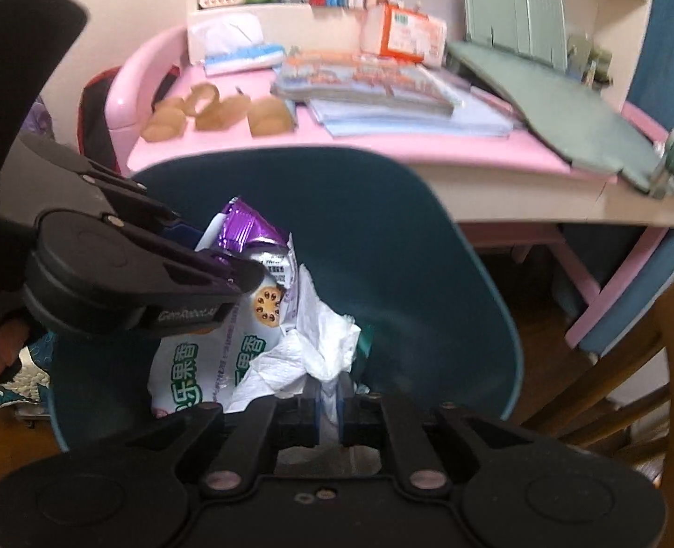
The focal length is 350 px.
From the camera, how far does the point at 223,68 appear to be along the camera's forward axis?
393 millimetres

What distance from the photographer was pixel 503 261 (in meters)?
1.304

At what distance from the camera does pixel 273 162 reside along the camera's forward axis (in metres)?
0.245

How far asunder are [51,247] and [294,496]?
0.080 metres

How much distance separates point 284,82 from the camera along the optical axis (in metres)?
0.308

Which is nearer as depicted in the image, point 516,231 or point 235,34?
point 235,34

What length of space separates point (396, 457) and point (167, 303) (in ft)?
0.258

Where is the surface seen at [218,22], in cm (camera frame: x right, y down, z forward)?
(-17.1, -38.0, 39.7)

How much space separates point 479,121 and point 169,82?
1.233 feet

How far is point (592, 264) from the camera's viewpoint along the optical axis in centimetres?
94.0

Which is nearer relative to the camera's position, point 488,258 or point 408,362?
point 408,362

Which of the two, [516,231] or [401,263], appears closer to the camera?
[401,263]

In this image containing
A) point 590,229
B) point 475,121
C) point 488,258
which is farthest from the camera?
point 488,258

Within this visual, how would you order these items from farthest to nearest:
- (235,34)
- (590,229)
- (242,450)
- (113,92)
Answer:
(590,229), (235,34), (113,92), (242,450)

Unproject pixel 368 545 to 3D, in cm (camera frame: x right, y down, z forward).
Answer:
(0.5, 3.9, 3.9)

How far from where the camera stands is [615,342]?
2.913 ft

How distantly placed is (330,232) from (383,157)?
0.079 meters

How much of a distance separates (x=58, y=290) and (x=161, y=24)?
775 mm

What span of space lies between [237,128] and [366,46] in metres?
0.348

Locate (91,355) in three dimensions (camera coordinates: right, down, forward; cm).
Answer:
(-12.7, 4.0, 14.4)

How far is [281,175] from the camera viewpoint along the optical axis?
0.831 feet

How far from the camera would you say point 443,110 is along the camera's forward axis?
0.310 meters

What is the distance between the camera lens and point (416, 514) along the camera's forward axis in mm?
46
